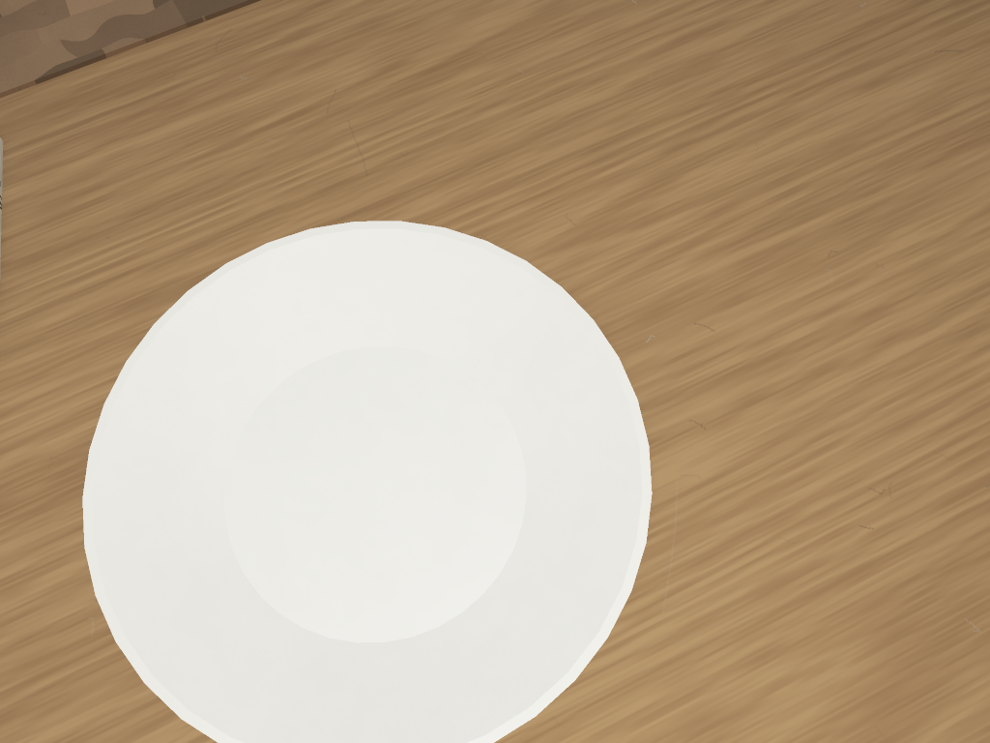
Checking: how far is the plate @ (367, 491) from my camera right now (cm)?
32.5
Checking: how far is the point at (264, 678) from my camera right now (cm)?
29.6
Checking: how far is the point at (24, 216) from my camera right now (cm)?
36.6
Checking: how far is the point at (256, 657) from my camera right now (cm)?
30.1
